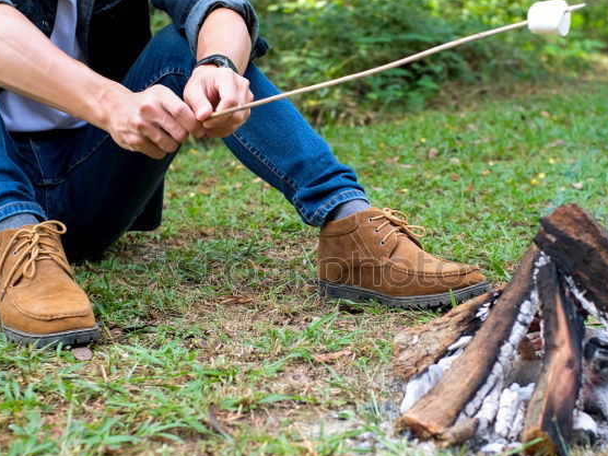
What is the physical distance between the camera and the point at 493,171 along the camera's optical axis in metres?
4.20

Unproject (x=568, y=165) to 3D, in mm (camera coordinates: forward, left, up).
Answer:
(4238, -1219, 286)

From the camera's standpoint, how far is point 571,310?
1724 mm

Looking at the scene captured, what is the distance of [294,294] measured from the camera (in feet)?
8.25

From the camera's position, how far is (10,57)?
202 centimetres

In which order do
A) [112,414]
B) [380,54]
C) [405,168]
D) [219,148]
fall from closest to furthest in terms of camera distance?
[112,414]
[405,168]
[219,148]
[380,54]

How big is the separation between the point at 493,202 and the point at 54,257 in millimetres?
1957

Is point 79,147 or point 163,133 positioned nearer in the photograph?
point 163,133

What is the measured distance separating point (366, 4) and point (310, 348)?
4.77 meters

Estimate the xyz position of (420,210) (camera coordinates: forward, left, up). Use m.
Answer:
(3.50, -0.45, 0.07)

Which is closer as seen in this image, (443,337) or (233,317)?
(443,337)

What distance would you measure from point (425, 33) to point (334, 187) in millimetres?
4319

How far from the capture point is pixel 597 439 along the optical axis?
65.2 inches

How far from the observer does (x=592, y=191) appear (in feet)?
12.2

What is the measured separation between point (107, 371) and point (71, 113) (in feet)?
1.92

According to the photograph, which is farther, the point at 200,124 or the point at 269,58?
the point at 269,58

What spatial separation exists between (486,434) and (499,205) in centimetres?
199

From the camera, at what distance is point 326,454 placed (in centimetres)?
160

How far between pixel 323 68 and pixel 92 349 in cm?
421

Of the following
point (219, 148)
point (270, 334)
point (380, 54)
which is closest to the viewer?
point (270, 334)

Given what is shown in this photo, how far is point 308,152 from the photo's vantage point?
2.38 metres

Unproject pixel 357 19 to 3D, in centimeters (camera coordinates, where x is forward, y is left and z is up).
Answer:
(644, -37, 145)

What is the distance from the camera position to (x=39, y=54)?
79.2 inches
